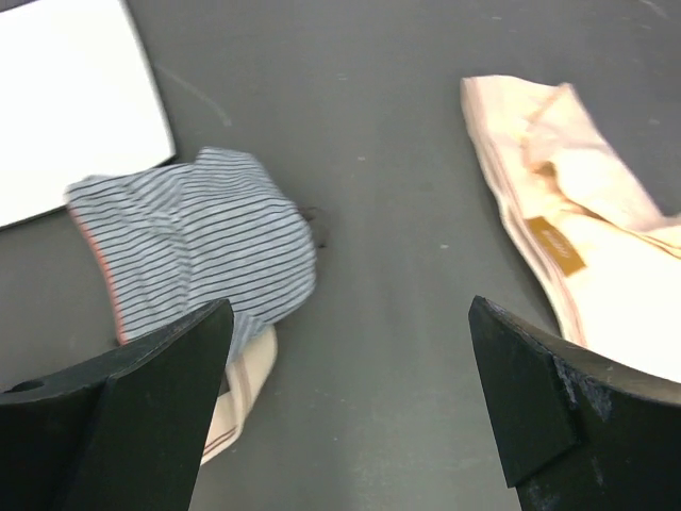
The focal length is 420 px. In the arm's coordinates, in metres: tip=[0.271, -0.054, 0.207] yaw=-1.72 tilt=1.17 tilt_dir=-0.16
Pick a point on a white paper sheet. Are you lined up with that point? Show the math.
White paper sheet: at (81, 111)
Going straight down, the gripper lands at: (346, 350)
Gap right in the image ~ -0.236 m
Gap up in the image ~ 0.205 m
Image right, in the arm's axes = (cos(yaw), sin(yaw)) = (cos(-1.72), sin(-1.72)) = (-0.149, -0.989)
Image up, in the arm's axes = (-sin(yaw), cos(yaw)) = (0.989, -0.149)
Move = gap right * image right + gap up * image up = -0.236 * (-0.149, -0.989) + 0.205 * (0.989, -0.149) = (0.238, 0.203) m
New position = tip + move = (0.271, -0.054) + (0.238, 0.203) = (0.509, 0.149) m
Length of the move = sqrt(0.238**2 + 0.203**2) = 0.313 m
Lined up (within 0.02 m)? 0.313 >= 0.02, so no
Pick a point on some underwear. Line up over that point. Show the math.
Underwear: at (594, 238)
Going straight down, the gripper lands at: (346, 350)
Gap right in the image ~ 0.206 m
Gap up in the image ~ 0.089 m
Image right, in the arm's axes = (cos(yaw), sin(yaw)) = (cos(-1.72), sin(-1.72)) = (-0.149, -0.989)
Image up, in the arm's axes = (-sin(yaw), cos(yaw)) = (0.989, -0.149)
Move = gap right * image right + gap up * image up = 0.206 * (-0.149, -0.989) + 0.089 * (0.989, -0.149) = (0.057, -0.217) m
New position = tip + move = (0.271, -0.054) + (0.057, -0.217) = (0.328, -0.271) m
Length of the move = sqrt(0.057**2 + (-0.217)**2) = 0.224 m
Already lined up (within 0.02 m)? 0.224 >= 0.02, so no
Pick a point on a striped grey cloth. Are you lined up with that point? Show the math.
Striped grey cloth: at (183, 236)
Going straight down, the gripper lands at: (346, 350)
Gap right in the image ~ -0.120 m
Gap up in the image ~ 0.077 m
Image right, in the arm's axes = (cos(yaw), sin(yaw)) = (cos(-1.72), sin(-1.72)) = (-0.149, -0.989)
Image up, in the arm's axes = (-sin(yaw), cos(yaw)) = (0.989, -0.149)
Move = gap right * image right + gap up * image up = -0.120 * (-0.149, -0.989) + 0.077 * (0.989, -0.149) = (0.094, 0.107) m
New position = tip + move = (0.271, -0.054) + (0.094, 0.107) = (0.365, 0.053) m
Length of the move = sqrt(0.094**2 + 0.107**2) = 0.142 m
Lined up (within 0.02 m)? 0.142 >= 0.02, so no
